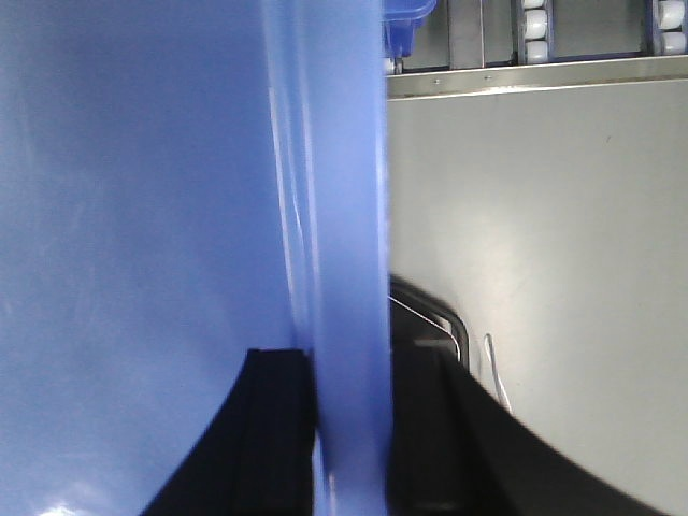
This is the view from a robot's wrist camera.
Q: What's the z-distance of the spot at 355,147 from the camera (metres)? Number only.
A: 0.096
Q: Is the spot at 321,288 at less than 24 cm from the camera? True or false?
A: true
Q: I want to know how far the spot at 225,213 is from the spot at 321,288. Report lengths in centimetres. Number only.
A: 7.7
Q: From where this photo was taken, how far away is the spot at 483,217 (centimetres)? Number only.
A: 102.5
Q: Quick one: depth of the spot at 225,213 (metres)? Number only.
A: 0.169
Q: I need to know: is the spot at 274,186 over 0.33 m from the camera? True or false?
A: false
